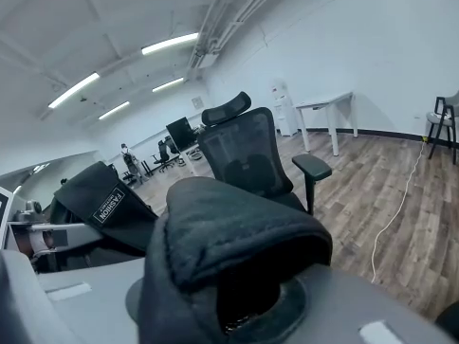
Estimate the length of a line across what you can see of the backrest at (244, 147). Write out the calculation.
Actual span ≈ 46.0 cm
Opposite edges: (207, 159), (275, 139)
Span in pixels = sqrt((275 - 207)^2 + (159 - 139)^2) = 71 px
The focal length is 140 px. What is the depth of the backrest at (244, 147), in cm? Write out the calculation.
Distance from the camera = focal length * actual span / span in pixels = 140 * 46.0 / 71 = 90.7 cm
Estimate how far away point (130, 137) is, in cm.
505.1
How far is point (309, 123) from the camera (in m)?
2.734
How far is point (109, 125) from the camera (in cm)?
470.0
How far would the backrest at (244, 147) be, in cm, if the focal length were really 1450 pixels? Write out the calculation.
Distance from the camera = focal length * actual span / span in pixels = 1450 * 46.0 / 71 = 939.4 cm
